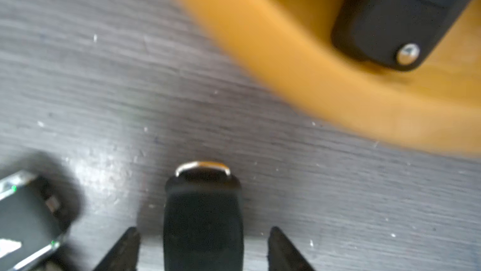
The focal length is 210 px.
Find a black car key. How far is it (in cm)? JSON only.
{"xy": [203, 214], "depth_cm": 8.0}
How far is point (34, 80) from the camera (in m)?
0.08
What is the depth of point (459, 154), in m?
0.10
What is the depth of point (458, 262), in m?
0.11
